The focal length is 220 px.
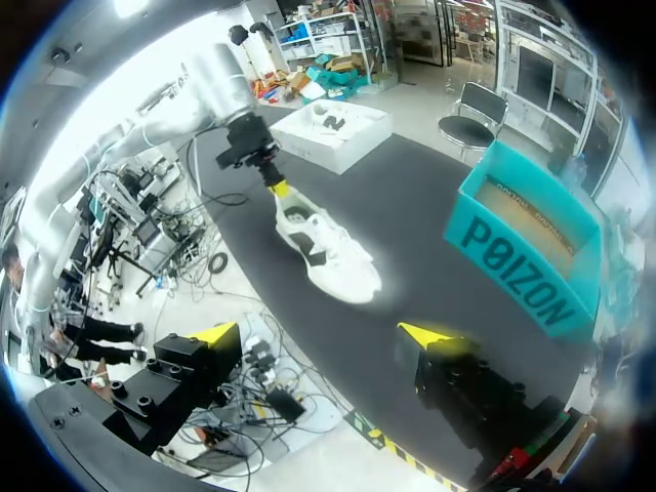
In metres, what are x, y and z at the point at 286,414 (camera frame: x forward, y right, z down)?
(0.848, -0.176, 0.840)

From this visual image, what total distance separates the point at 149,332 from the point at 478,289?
7.745 ft

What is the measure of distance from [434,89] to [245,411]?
14.187 ft

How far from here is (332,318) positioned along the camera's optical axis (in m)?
0.43

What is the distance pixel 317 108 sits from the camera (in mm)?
757

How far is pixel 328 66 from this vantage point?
247.8cm

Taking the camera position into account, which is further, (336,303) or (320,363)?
(336,303)

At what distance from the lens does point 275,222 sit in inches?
23.94

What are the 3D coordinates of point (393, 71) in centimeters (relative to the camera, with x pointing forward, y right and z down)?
(258.3, 120.9, -298.3)

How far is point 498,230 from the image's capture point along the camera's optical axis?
28.9 centimetres

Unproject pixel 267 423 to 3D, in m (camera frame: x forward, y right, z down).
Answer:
(0.801, -0.274, 0.885)

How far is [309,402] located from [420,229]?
3.150 feet

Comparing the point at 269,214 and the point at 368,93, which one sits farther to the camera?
the point at 368,93

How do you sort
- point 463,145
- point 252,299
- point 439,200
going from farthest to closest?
1. point 252,299
2. point 463,145
3. point 439,200

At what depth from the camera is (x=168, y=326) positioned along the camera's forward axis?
1.44 metres

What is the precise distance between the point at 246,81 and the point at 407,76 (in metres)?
4.20

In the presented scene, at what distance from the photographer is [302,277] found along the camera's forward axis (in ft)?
1.64

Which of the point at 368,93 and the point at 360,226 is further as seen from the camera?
the point at 368,93

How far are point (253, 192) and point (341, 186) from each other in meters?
0.31

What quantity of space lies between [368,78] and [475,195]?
331.0 centimetres

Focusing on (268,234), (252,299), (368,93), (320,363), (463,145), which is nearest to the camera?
(320,363)

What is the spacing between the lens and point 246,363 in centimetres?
102.1

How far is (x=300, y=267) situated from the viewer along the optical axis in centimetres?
51.4
